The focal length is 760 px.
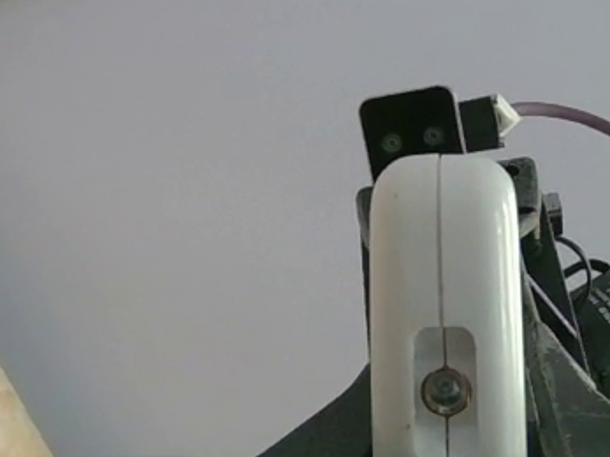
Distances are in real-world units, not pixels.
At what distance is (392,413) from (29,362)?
85.3 cm

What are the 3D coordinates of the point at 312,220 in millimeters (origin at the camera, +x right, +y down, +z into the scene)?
(11, -9, 871)

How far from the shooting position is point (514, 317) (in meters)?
0.082

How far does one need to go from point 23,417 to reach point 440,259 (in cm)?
79.4

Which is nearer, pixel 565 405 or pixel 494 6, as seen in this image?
pixel 565 405

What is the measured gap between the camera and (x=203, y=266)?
34.41 inches

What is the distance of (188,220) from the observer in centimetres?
87.9

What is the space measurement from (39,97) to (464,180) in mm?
881

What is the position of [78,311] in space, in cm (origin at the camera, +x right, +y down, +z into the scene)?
(-23.4, 9.0, 87.7)

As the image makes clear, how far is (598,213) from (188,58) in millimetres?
500

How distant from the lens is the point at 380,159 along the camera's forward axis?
1.084ft

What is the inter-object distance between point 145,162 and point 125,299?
15.0cm

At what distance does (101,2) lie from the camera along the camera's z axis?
909 millimetres

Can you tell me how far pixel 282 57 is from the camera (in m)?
0.891

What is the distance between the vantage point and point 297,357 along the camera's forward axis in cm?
85.7

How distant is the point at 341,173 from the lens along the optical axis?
2.866 ft

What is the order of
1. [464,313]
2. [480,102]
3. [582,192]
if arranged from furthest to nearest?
[582,192], [480,102], [464,313]

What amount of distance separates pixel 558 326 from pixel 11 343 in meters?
0.738

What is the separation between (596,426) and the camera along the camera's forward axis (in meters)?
0.093

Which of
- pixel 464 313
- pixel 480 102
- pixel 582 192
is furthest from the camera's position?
pixel 582 192

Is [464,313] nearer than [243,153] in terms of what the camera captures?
Yes

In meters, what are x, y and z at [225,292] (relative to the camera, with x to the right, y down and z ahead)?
(-0.082, 0.071, 0.869)
